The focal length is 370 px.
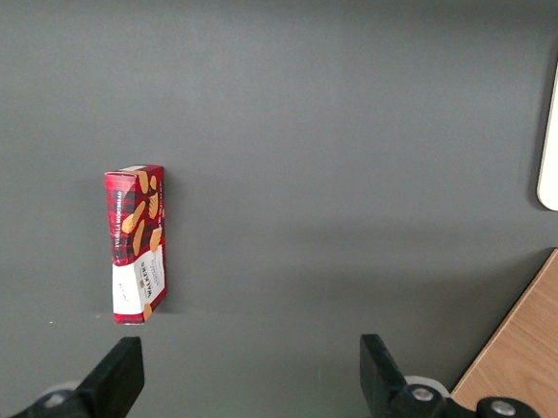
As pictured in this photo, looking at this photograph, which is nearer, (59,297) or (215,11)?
(215,11)

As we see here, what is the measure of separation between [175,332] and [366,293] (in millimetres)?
308

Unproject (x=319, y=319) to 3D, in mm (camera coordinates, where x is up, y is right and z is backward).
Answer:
(-177, 65, -590)

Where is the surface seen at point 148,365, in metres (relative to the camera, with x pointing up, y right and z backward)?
(-0.277, -0.230, -0.646)

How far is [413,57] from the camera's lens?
509mm

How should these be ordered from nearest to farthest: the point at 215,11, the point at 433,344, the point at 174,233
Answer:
the point at 215,11
the point at 174,233
the point at 433,344

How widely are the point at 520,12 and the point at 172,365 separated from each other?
28.42 inches

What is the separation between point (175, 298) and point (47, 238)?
20.6 centimetres

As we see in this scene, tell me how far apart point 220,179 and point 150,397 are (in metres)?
0.415

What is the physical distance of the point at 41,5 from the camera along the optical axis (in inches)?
19.09

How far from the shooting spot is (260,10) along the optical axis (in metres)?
0.492

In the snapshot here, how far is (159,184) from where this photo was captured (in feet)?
1.692

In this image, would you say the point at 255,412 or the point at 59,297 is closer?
the point at 59,297

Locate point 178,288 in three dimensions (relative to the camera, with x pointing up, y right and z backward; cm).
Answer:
(-12.4, -15.5, -57.1)

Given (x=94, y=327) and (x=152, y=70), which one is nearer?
(x=152, y=70)

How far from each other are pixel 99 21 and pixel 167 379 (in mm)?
541

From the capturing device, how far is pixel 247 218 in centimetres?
55.2

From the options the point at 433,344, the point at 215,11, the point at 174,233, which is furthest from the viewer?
the point at 433,344

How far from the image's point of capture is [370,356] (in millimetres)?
121

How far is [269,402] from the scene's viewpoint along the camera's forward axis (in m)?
0.621

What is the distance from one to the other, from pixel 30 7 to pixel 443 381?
0.874 m

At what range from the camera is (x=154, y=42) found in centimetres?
49.7

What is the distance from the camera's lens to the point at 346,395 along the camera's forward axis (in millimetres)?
626
